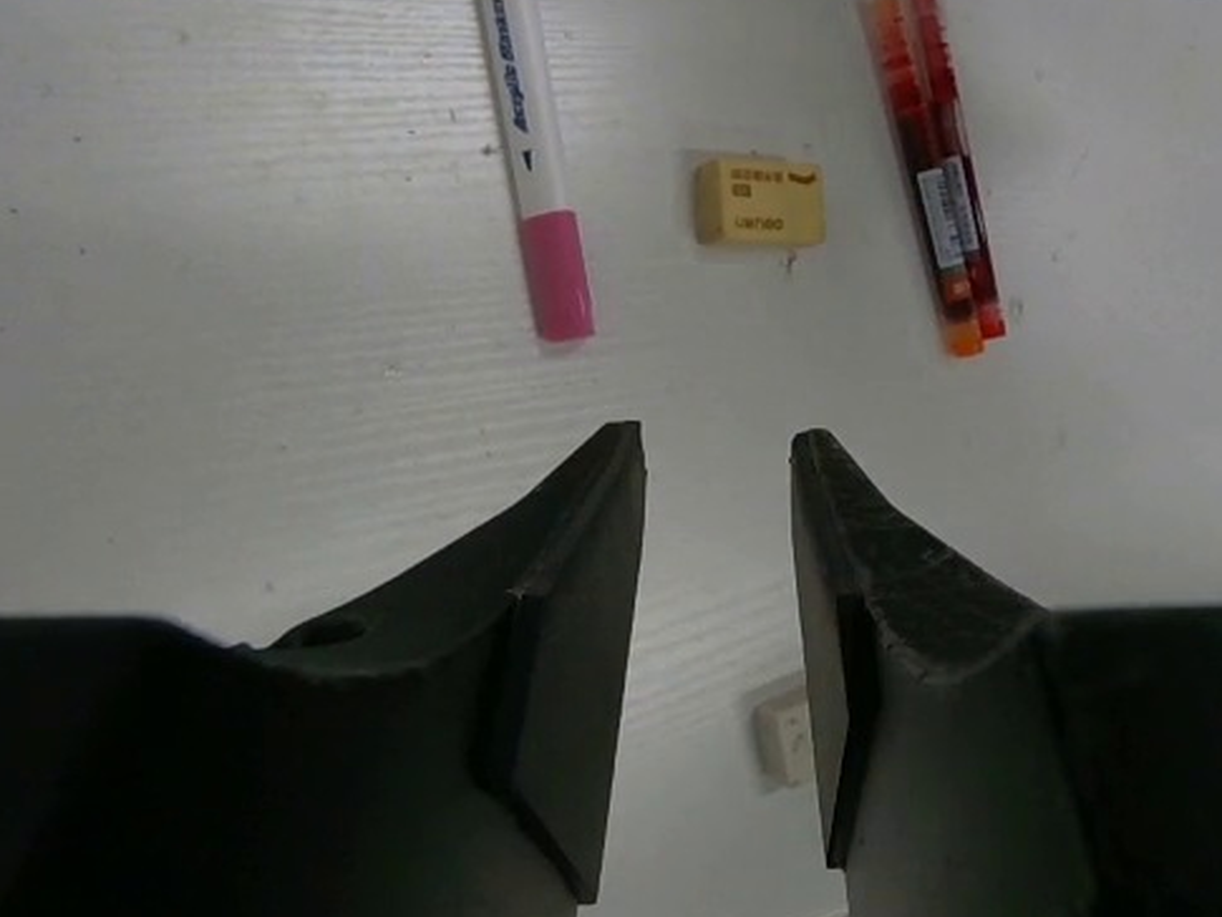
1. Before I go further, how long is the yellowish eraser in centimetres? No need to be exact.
3
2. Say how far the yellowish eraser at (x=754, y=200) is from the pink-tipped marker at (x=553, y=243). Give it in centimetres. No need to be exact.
5
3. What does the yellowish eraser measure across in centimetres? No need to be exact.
2
